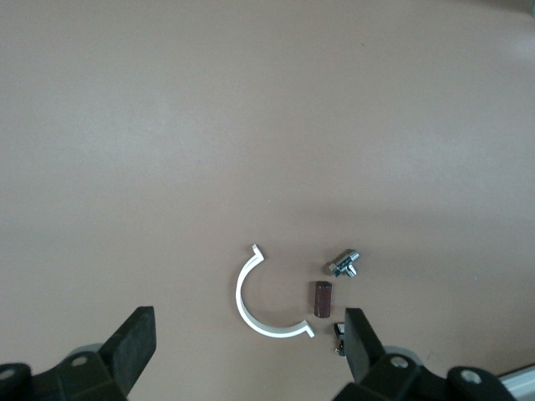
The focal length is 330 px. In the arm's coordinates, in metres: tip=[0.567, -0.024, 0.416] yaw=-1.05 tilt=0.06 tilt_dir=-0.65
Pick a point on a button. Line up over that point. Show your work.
Button: at (343, 264)
Going straight down, the gripper lands at: (252, 223)
Offset right in the picture ≈ 0.162 m
Offset up in the picture ≈ -0.077 m
Picture right, in the arm's axes = (cos(yaw), sin(yaw)) = (cos(-1.05), sin(-1.05)) = (0.498, -0.867)
Picture up, in the arm's axes = (-sin(yaw), cos(yaw)) = (0.867, 0.498)
Move = offset right · picture right + offset up · picture up = 0.162 · (0.498, -0.867) + (-0.077) · (0.867, 0.498) = (0.014, -0.179) m
New position = tip + move = (0.567, -0.024) + (0.014, -0.179) = (0.581, -0.203) m
Length of the move = √(0.014² + (-0.179)²) = 0.180 m
Lined up before moving (within 0.02 m)? 0.180 ≥ 0.02, so no
